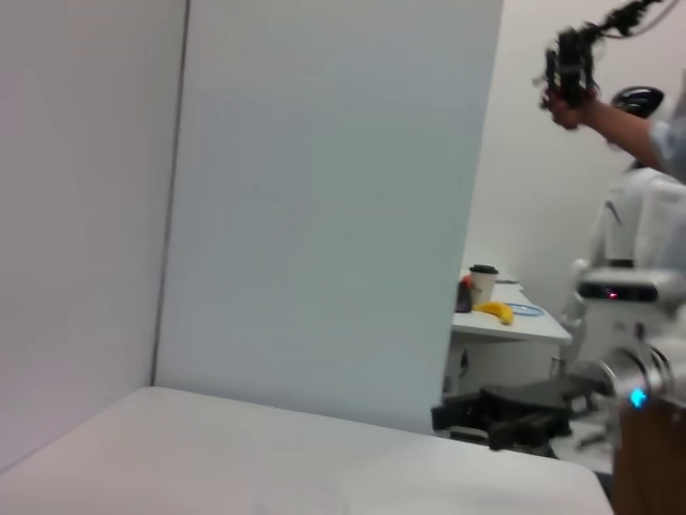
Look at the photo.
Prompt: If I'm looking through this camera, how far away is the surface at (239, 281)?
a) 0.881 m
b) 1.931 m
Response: a)

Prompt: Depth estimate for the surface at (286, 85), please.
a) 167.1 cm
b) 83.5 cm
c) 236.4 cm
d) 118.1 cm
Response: b)

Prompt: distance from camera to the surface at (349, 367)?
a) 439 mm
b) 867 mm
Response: b)

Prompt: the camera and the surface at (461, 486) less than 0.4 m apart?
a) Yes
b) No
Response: b)

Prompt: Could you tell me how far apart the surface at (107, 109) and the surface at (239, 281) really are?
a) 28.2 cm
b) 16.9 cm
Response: a)

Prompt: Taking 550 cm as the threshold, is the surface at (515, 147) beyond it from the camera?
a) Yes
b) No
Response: b)

